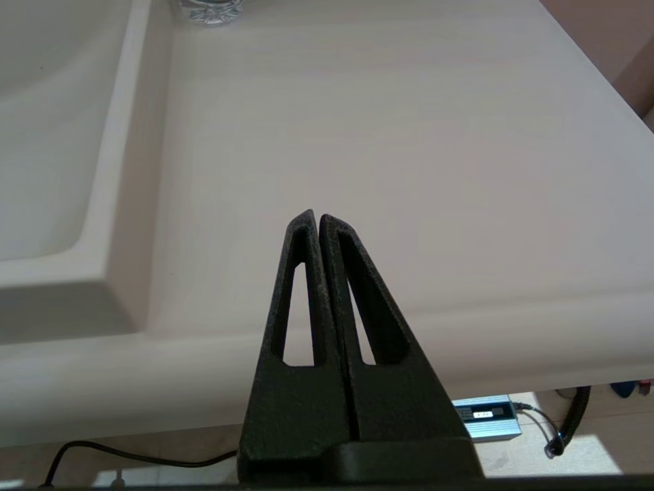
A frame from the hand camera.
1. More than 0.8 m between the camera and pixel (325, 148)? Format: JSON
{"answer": false}
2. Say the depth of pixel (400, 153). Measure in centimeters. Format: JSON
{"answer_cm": 34.4}
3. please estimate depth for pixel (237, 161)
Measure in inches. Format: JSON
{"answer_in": 12.9}
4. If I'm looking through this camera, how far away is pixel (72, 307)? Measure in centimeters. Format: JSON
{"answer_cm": 19.1}
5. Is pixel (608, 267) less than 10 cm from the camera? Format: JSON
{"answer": false}
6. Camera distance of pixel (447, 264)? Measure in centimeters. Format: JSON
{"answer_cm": 28.0}
